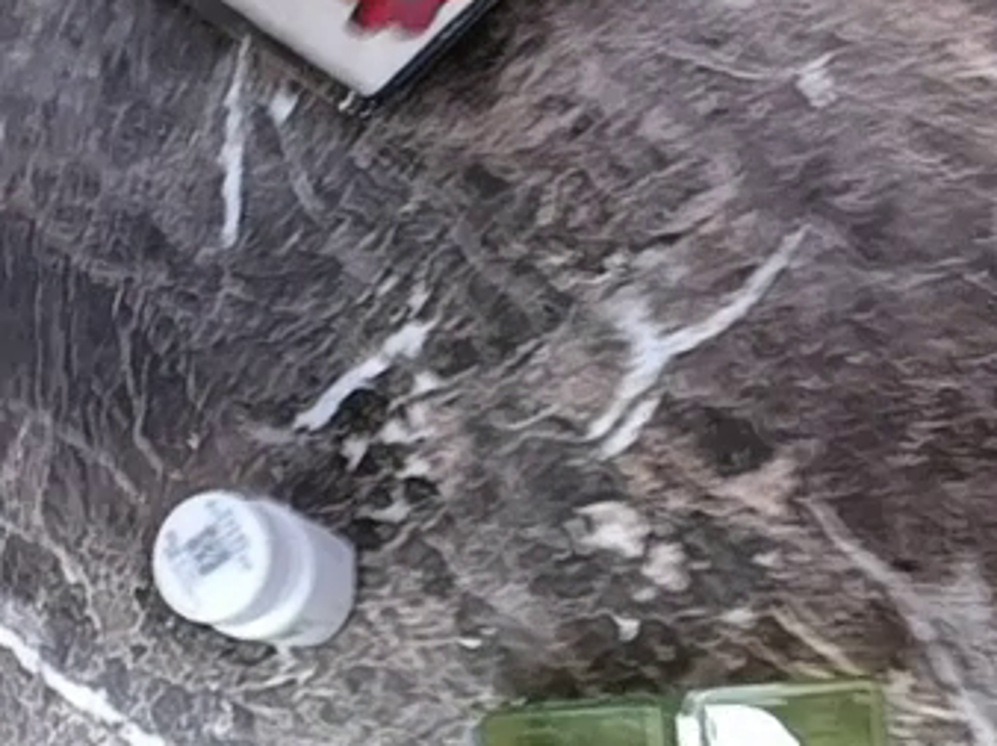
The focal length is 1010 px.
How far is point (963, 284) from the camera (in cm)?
22.4
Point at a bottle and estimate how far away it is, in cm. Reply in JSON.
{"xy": [255, 573], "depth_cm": 18.4}
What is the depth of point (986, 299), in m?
0.222
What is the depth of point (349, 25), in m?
0.251
